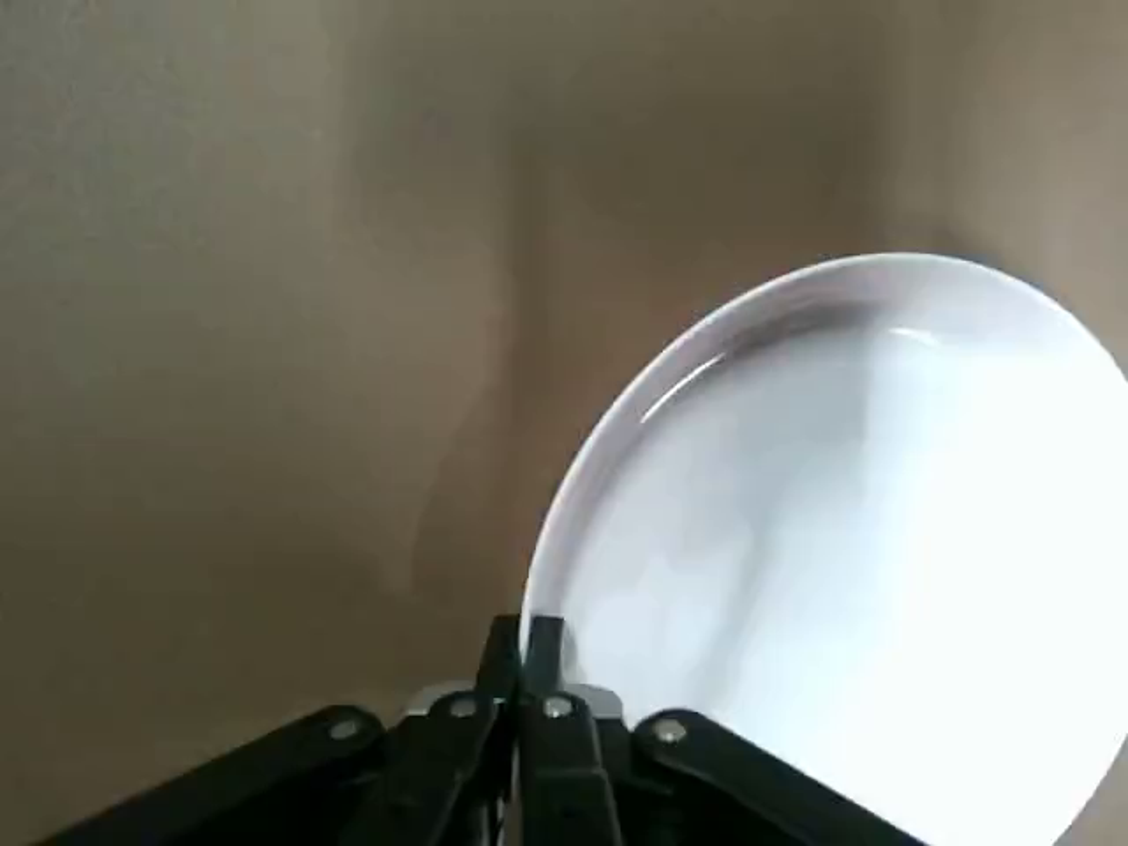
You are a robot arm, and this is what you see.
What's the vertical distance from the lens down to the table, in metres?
0.150 metres
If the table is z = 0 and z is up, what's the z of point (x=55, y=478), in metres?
0.000 metres
